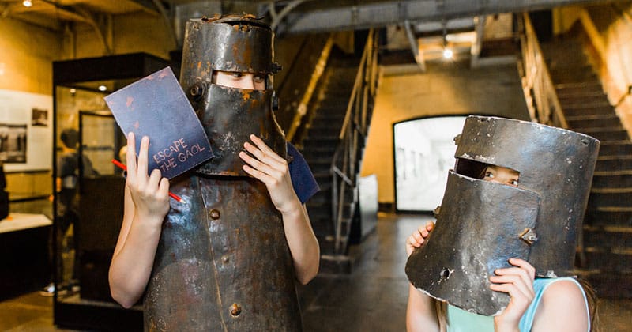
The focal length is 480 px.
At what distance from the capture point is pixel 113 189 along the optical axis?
12.8 ft

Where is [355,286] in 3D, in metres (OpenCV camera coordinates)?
(0.44, 1.34, 5.33)

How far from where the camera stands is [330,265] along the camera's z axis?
585 centimetres

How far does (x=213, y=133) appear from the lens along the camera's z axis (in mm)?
1473

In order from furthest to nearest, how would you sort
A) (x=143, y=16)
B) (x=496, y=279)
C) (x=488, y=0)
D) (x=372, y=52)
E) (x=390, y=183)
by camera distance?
(x=390, y=183) → (x=372, y=52) → (x=143, y=16) → (x=488, y=0) → (x=496, y=279)

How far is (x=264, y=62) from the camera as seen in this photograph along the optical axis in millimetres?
1561

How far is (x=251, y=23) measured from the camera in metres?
1.54

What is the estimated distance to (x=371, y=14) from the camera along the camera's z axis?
5.21m

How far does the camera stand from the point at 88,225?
4.02 m

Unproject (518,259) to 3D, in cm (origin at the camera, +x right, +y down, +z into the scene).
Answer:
(49, 23, 116)

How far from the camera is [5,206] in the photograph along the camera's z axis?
4820 mm

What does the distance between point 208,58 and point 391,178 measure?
10163mm

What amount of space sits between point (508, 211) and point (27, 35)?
20.2 feet

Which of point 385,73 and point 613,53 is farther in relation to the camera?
point 385,73

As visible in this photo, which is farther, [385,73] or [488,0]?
[385,73]

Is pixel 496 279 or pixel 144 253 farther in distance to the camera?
pixel 144 253

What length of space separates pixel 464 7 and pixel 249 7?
2.22m

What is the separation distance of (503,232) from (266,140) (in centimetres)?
76

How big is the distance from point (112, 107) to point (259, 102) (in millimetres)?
435

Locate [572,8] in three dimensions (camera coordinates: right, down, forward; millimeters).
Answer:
(5156, -3170, 9617)

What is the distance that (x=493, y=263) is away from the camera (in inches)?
46.4

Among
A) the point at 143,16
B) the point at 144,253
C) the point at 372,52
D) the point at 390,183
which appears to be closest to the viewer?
the point at 144,253

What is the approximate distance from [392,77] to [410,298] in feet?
33.7
